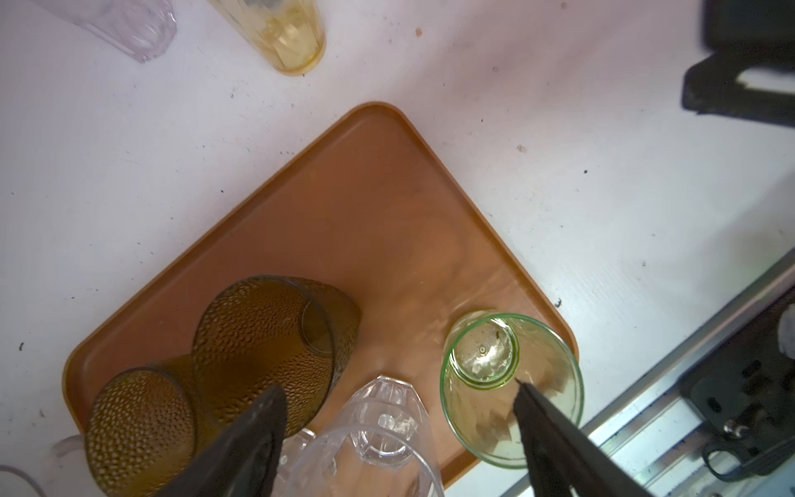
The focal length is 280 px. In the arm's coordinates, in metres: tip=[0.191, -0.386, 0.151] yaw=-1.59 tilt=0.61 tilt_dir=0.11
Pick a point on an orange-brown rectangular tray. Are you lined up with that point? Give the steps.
Orange-brown rectangular tray: pixel (362, 220)
Spot straight below the gripper: (411, 334)
Offset right in the picture: about -0.042 m
Offset up in the picture: about 0.089 m
Picture right, in the arm's axes = (cos(yaw), sin(yaw)) = (cos(-1.59), sin(-1.59)) = (-0.019, -1.000)
Picture up, in the arm's axes = (-sin(yaw), cos(yaw)) = (1.000, -0.019)
Move = offset right * picture right + offset up * picture up = -0.042 * (-0.019, -1.000) + 0.089 * (1.000, -0.019) = (0.090, 0.040) m
New position = tip + move = (0.191, -0.386) + (0.090, 0.040) = (0.281, -0.346) m
Length of the move = sqrt(0.090^2 + 0.040^2) = 0.098 m
Lined up (within 0.02 m)? 0.098 >= 0.02, so no
